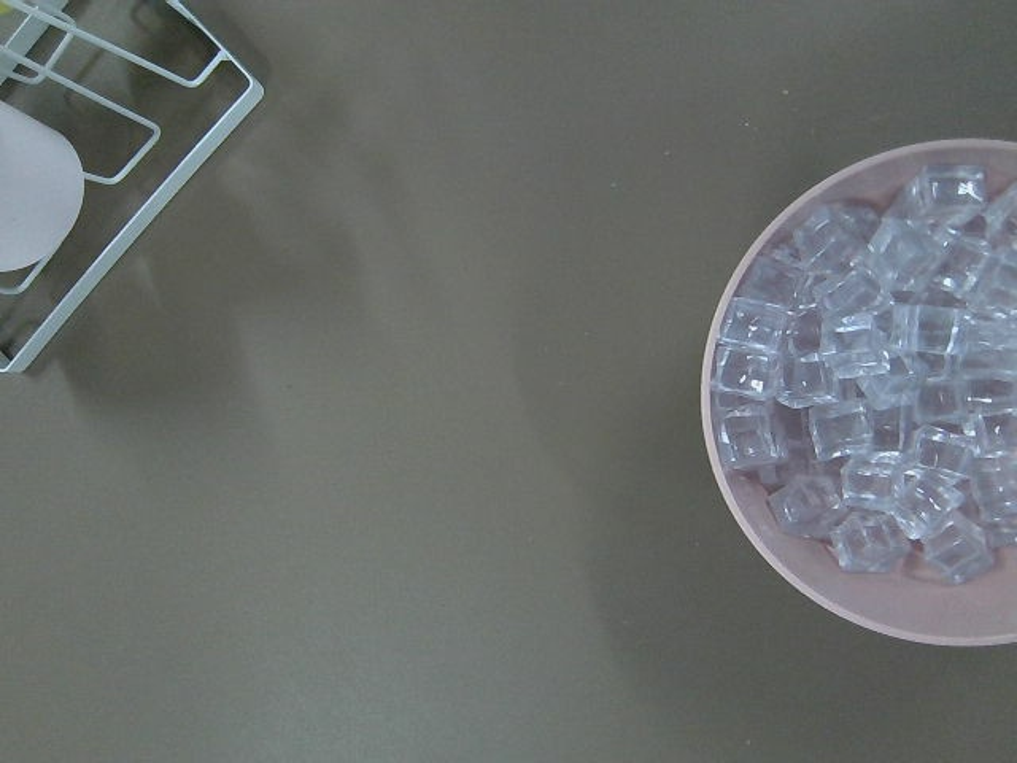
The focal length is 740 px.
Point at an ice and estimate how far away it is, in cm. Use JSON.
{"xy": [870, 544], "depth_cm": 33.9}
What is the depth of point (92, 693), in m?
0.449
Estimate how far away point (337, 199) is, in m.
0.416
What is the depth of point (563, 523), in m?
0.408
